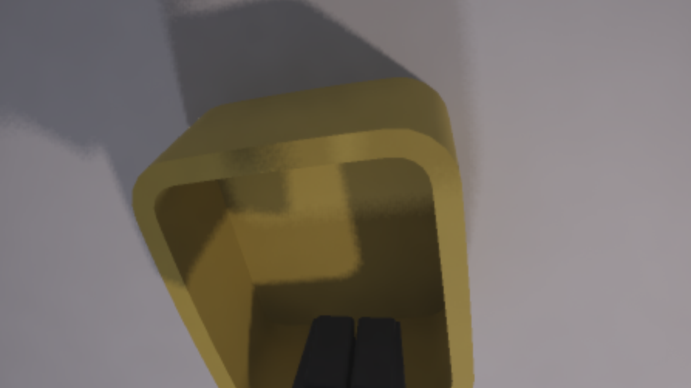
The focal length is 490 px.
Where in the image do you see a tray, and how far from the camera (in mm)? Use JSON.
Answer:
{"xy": [316, 234], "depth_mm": 170}

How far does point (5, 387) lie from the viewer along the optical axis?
0.879 ft

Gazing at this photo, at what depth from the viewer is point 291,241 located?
173 millimetres

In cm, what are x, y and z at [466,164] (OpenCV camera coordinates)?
(3.8, -1.0, 15.4)

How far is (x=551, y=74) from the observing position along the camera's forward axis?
13.6 centimetres

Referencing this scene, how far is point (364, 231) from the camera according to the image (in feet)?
0.549

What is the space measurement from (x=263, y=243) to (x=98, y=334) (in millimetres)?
117

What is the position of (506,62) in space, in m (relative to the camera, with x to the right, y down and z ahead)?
(0.047, -0.039, 0.137)

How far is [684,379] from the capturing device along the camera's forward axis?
0.191m

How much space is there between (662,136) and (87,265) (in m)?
0.232

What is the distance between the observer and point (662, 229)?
6.11 inches

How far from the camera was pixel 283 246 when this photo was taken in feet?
0.572

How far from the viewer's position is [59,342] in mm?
229
